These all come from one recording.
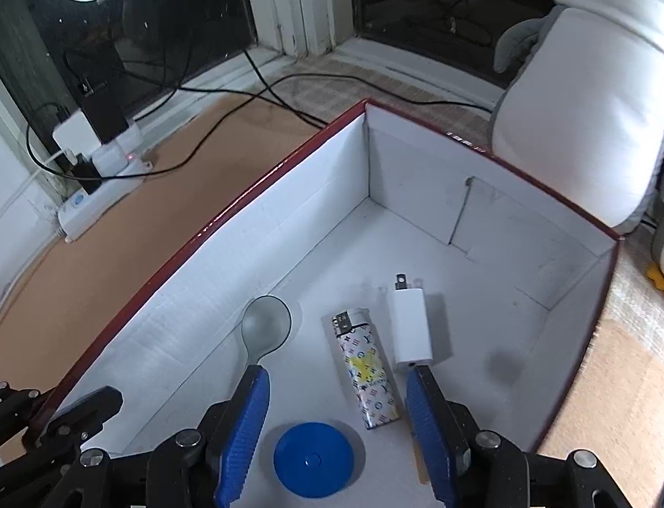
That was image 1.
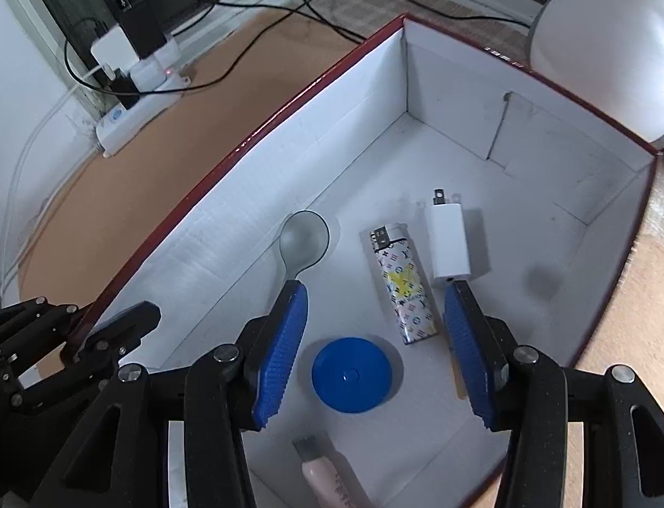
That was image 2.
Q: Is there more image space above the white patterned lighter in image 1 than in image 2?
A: yes
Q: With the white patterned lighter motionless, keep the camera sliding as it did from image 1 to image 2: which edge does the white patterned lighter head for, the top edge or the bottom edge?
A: the top edge
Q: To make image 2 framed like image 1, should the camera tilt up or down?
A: up
